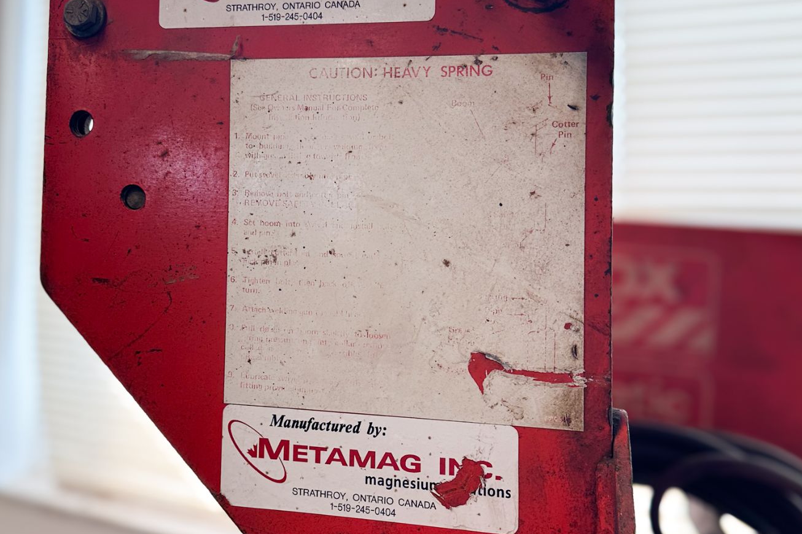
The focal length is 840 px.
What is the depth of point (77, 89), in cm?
33.8
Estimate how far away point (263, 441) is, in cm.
32.8
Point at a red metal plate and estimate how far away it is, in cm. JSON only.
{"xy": [188, 215], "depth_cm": 33.0}
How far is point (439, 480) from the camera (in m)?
0.311
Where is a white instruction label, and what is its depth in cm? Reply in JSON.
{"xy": [408, 236], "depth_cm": 30.9}
